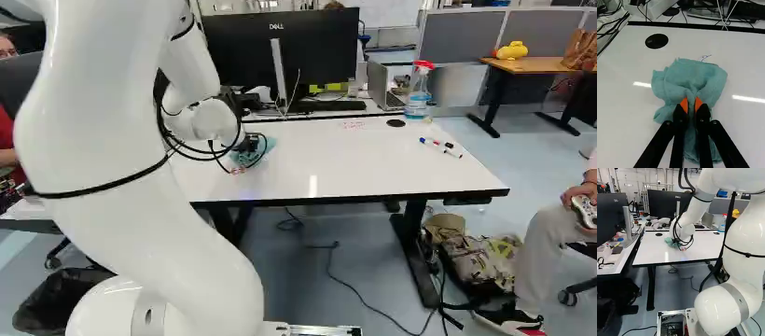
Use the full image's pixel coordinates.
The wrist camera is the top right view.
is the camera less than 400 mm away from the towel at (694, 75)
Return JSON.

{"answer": true}

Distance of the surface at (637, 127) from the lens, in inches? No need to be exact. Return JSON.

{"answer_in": 8}

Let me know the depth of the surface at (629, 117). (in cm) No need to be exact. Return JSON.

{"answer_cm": 22}

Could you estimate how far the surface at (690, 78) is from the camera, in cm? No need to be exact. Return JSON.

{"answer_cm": 20}

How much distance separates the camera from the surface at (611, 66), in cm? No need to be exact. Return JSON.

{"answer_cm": 31}

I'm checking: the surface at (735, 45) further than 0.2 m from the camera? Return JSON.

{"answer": true}

